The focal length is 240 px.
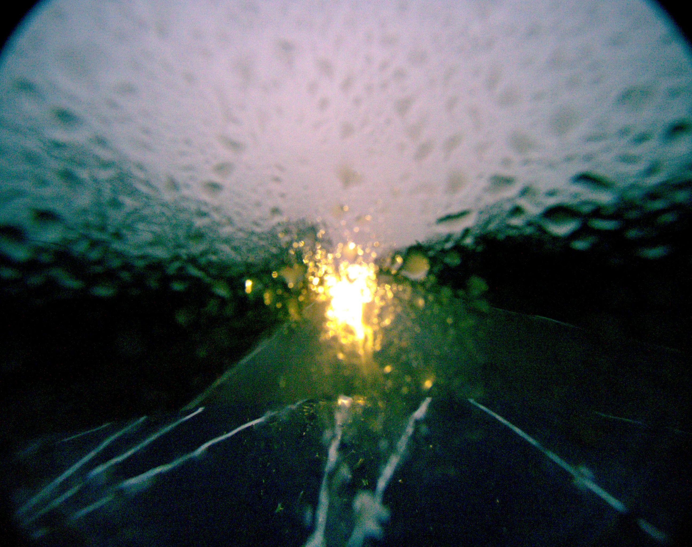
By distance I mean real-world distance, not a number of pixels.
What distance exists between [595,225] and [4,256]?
19.2 m

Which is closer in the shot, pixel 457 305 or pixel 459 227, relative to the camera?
pixel 457 305

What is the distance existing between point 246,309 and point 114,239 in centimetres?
2745

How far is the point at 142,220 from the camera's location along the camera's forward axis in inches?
1129

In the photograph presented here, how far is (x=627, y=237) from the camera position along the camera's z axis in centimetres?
939

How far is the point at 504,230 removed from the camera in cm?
1897

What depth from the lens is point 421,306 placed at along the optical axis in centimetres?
1162

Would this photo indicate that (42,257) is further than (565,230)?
No

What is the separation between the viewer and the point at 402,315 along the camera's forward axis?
9516 mm

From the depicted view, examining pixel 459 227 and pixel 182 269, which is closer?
pixel 459 227

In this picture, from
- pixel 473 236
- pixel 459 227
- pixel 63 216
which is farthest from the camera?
pixel 63 216

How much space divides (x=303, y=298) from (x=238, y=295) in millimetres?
4081

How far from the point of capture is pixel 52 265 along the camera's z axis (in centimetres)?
575

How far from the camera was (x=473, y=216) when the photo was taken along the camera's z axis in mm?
20738

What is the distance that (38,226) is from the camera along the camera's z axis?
94.6 feet

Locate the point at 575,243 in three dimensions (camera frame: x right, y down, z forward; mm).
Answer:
(10757, -1516, 11438)

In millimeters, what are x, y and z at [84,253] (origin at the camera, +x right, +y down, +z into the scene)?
(-30070, -2548, 27777)

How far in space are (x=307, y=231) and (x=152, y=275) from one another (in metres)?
39.0

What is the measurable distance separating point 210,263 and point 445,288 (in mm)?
40395

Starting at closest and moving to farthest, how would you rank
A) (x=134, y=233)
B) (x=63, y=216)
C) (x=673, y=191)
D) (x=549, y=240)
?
1. (x=673, y=191)
2. (x=549, y=240)
3. (x=63, y=216)
4. (x=134, y=233)

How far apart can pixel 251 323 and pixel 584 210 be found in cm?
1662

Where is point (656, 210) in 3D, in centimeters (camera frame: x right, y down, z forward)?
(1185, -252, 932)

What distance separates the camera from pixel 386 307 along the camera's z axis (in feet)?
38.0
